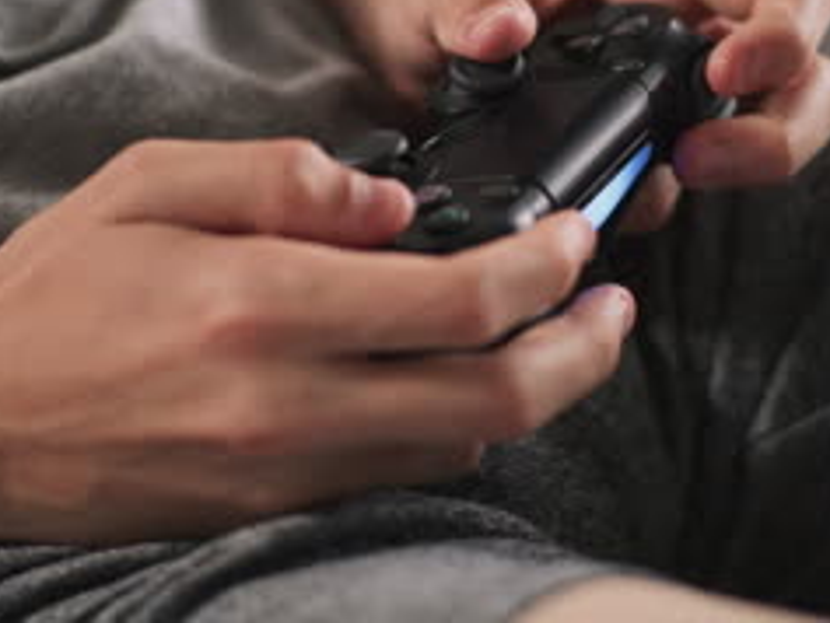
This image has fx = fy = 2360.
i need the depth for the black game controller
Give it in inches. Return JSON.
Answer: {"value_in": 23.8}
